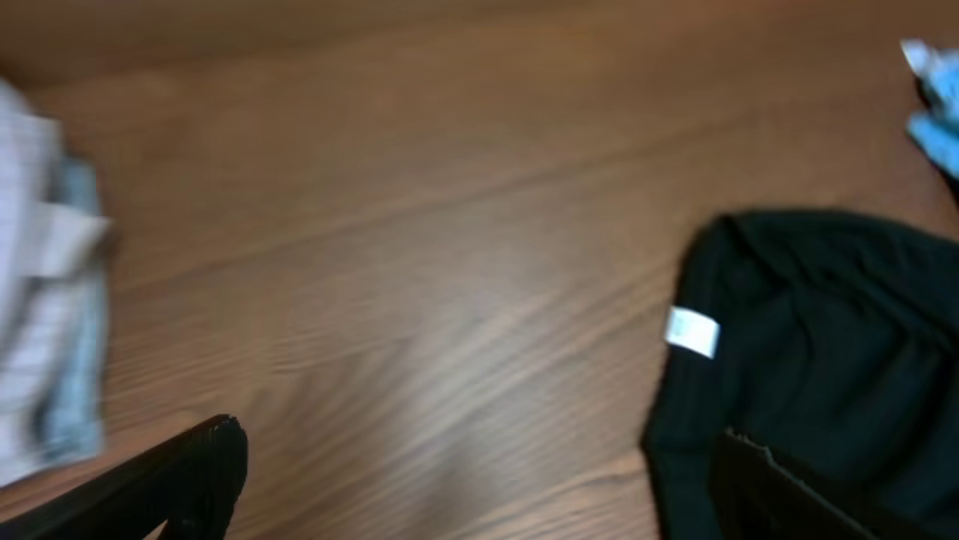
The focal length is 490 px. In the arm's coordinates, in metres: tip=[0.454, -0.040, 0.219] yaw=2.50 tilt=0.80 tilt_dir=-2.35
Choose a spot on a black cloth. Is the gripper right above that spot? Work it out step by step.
Black cloth: at (824, 287)
Where the gripper would land: (428, 441)
Gap right in the image ≈ 0.303 m
Gap up in the image ≈ 0.114 m
Image right, in the arm's axes = (cos(yaw), sin(yaw)) = (cos(2.50), sin(2.50)) = (-0.801, 0.598)
Image up, in the arm's axes = (-sin(yaw), cos(yaw)) = (-0.598, -0.801)
Move = gap right · image right + gap up · image up = 0.303 · (-0.801, 0.598) + 0.114 · (-0.598, -0.801) = (-0.311, 0.090) m
New position = tip + move = (0.454, -0.040) + (-0.311, 0.090) = (0.143, 0.050) m
Length of the move = √((-0.311)² + 0.090²) = 0.324 m
Lined up (within 0.02 m)? 0.324 ≥ 0.02, so no
